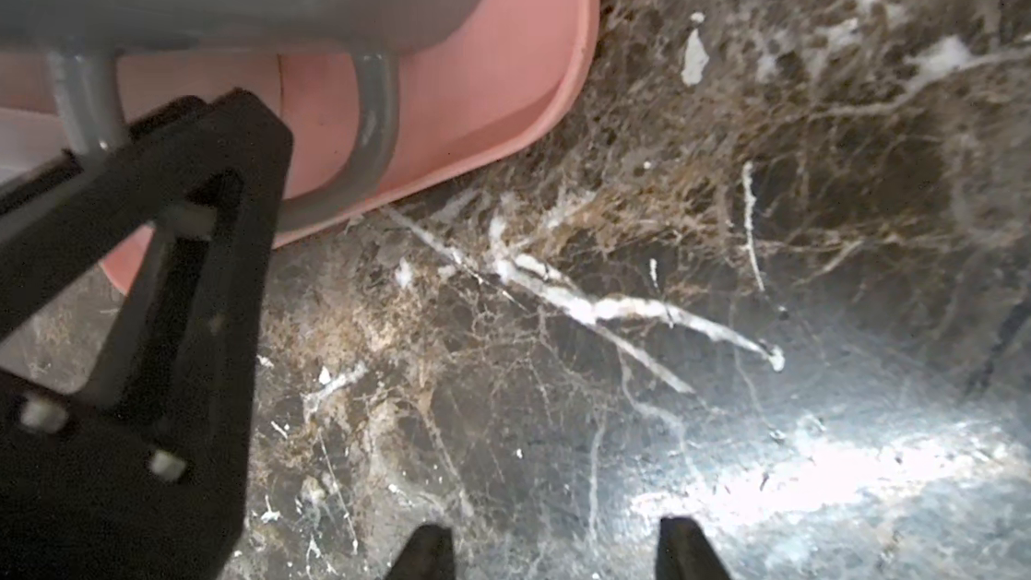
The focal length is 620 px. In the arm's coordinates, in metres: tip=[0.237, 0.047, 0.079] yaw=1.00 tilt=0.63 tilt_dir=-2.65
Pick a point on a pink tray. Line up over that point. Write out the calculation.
Pink tray: pixel (492, 88)
Going straight down, the gripper lands at: (701, 375)
Error right in the image ~ -0.059 m
Error up in the image ~ 0.064 m
Image right, in the arm's axes = (cos(yaw), sin(yaw)) = (cos(1.00), sin(1.00)) = (0.540, 0.841)
Image up, in the arm's axes = (-sin(yaw), cos(yaw)) = (-0.841, 0.540)
Move = error right * image right + error up * image up = -0.059 * (0.540, 0.841) + 0.064 * (-0.841, 0.540) = (-0.086, -0.015) m
Goal = tip + move = (0.237, 0.047) + (-0.086, -0.015) = (0.151, 0.032) m
Distance to move = sqrt((-0.086)**2 + (-0.015)**2) = 0.087 m
Lined up already (within 0.02 m)? 0.087 >= 0.02, so no
